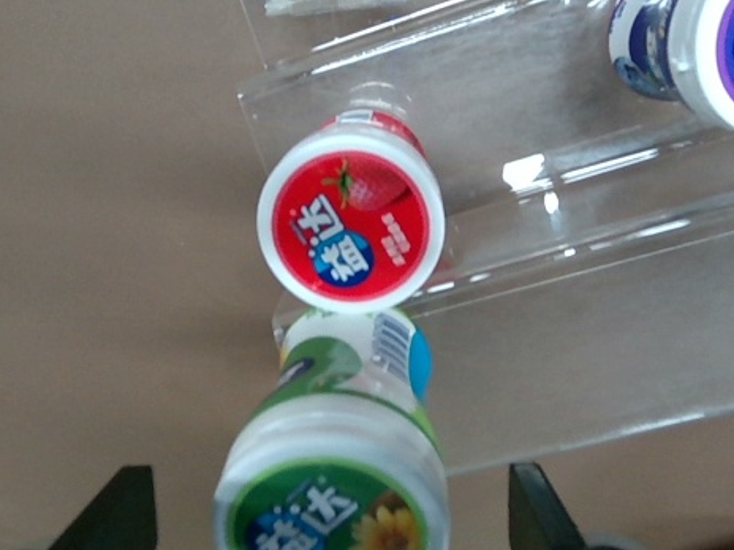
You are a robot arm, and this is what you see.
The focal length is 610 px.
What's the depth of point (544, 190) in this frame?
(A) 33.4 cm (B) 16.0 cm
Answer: (A) 33.4 cm
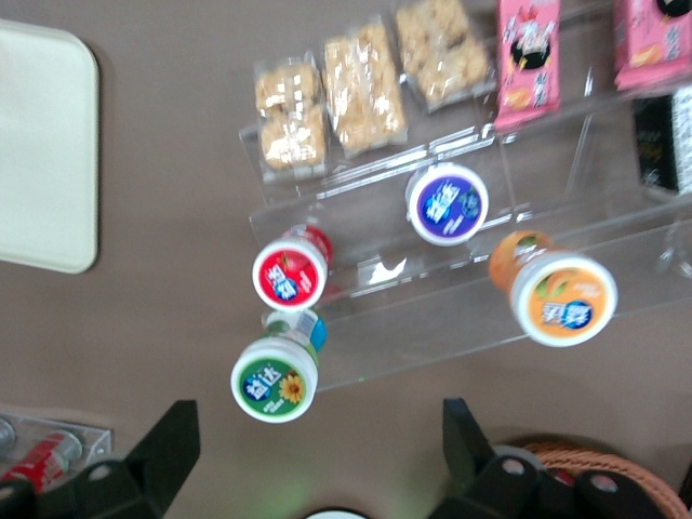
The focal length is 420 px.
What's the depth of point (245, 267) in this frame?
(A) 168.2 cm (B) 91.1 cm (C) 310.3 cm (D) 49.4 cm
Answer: (D) 49.4 cm
